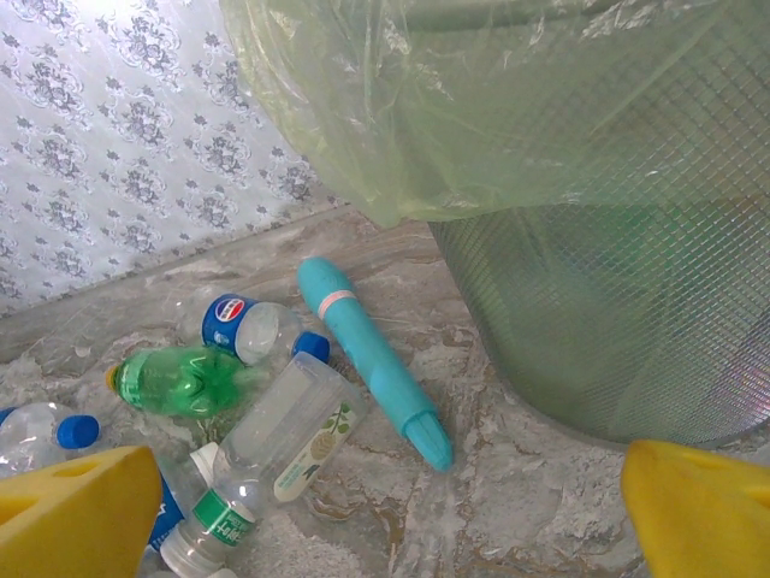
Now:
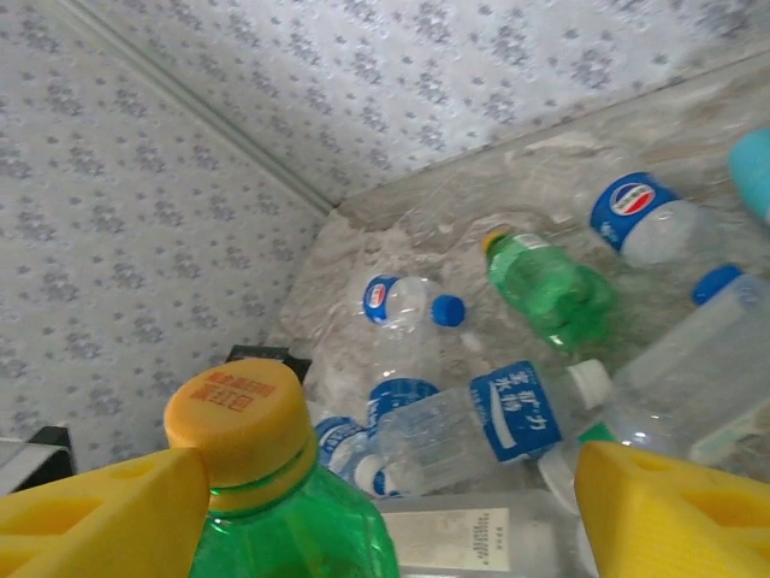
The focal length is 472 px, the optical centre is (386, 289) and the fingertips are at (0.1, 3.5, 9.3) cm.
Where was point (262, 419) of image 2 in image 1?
out of view
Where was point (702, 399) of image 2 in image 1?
[276, 444]
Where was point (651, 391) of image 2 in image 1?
[243, 449]
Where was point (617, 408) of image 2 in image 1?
[221, 471]
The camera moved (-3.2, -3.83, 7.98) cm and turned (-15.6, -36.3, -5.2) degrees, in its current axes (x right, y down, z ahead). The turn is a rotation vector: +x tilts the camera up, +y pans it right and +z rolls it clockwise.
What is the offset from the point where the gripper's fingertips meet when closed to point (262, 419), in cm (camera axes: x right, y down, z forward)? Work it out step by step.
In image 1: out of view, so can't triangulate
Depth ≈ 9.2 cm
Right of the camera = (x − centre x) × depth ÷ focal length = (262 − 386) × 9.2 ÷ 472 = -2.4 cm
Down from the camera = (y − centre y) × depth ÷ focal length = (419 − 289) × 9.2 ÷ 472 = 2.5 cm
From the fingertips = (right, down, depth) − fingertips = (-2.4, 2.5, 9.2) − (0.1, 3.5, 9.3) = (-2.5, -1.0, -0.1) cm
Between the fingers? maybe
